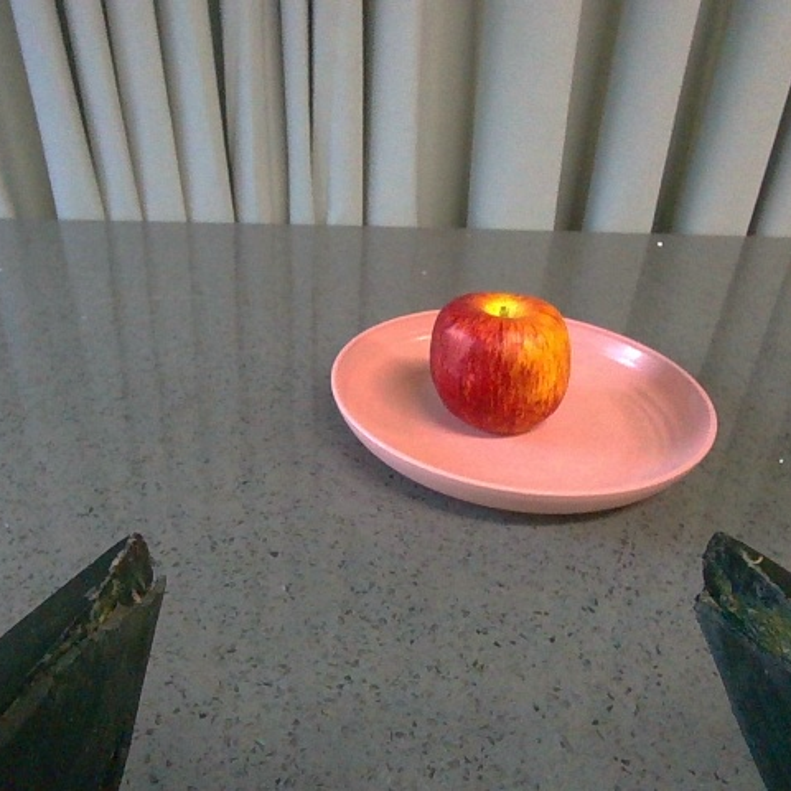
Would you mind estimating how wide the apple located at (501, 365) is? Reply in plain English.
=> The real-world width of the apple located at (501, 365) is close to 6.8 cm.
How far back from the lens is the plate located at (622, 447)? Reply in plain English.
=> The camera sees the plate located at (622, 447) at a depth of 33.2 cm.
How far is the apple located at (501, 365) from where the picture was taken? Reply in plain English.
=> Along the camera's viewing axis, the apple located at (501, 365) is 30.9 cm out.
